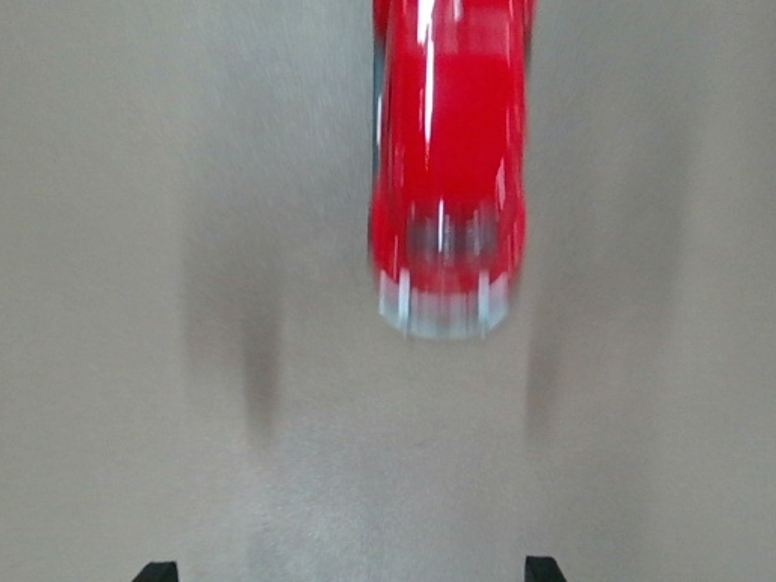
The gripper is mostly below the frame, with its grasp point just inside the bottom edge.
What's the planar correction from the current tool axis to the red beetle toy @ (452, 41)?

Pointing the fingers straight at the red beetle toy calls for a shift of 2.5 cm to the right and 13.8 cm up.

